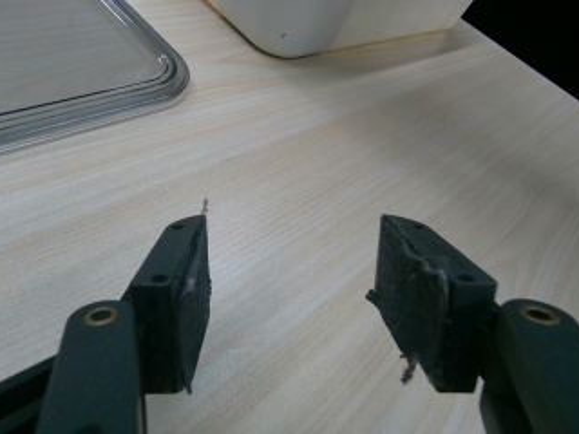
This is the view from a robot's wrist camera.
depth of the surface at (76, 169)
Approx. 15.4 cm.
Report the depth value at the surface at (147, 324).
Approx. 6.9 cm.
Which sits further from the lens, the surface at (561, 322) or the surface at (134, 208)?
The surface at (134, 208).
Camera-to-surface at (82, 187) range?
Approx. 14.9 cm.
Tell which is farther away: the surface at (427, 113) or the surface at (132, 252).
The surface at (427, 113).
